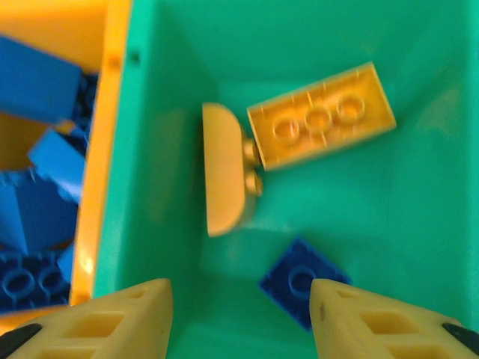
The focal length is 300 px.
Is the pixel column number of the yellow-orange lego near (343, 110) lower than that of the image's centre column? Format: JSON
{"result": "no"}
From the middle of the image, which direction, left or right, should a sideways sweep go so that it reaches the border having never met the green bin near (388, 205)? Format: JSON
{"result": "left"}
